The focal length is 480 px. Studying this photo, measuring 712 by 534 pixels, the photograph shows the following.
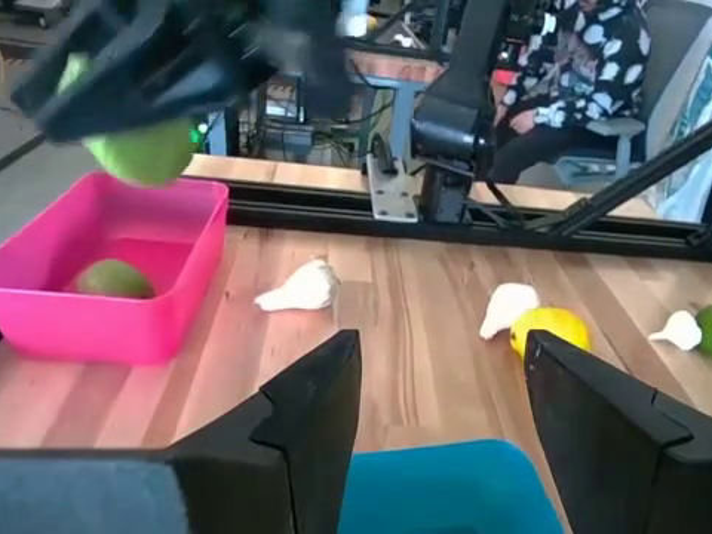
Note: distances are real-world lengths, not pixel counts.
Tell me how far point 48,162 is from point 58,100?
9.406ft

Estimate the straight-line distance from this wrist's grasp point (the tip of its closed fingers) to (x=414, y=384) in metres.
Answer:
0.27

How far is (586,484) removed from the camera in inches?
2.96

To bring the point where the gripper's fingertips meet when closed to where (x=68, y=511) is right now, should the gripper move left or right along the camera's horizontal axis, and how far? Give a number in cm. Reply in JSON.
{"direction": "left", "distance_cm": 4.3}

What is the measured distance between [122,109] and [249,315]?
9.30 inches

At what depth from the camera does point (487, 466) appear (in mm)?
251

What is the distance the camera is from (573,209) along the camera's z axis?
551 mm

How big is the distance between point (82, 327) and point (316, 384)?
12.31 inches

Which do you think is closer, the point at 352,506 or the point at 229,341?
the point at 352,506

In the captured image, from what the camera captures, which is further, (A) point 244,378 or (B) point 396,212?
(B) point 396,212

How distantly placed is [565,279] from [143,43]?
454 mm

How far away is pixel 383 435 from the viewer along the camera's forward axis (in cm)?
32.7

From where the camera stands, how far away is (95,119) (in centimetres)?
20.7

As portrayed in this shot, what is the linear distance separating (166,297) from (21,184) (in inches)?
100.43

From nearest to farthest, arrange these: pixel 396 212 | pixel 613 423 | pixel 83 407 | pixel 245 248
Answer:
pixel 613 423, pixel 83 407, pixel 245 248, pixel 396 212

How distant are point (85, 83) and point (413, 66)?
1.34 metres

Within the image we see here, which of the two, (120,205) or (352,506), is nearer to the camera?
(352,506)

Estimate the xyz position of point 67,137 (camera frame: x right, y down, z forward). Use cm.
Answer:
(-11.6, -5.3, 20.7)

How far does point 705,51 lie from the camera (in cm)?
259.4

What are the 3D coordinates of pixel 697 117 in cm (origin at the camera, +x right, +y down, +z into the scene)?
(201.8, -88.3, 263.1)

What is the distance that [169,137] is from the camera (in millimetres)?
230

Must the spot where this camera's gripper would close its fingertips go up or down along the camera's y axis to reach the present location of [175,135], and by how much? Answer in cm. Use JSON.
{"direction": "up", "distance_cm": 8.1}

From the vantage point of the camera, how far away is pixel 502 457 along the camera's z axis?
248 mm

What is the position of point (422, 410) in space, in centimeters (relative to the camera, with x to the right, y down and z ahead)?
(4.9, 10.5, 34.7)

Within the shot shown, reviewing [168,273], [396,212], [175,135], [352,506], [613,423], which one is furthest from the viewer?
[396,212]

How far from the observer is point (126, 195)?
474mm

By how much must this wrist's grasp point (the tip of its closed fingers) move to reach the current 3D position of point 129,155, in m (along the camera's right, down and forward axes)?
(-0.123, -0.070, 0.120)
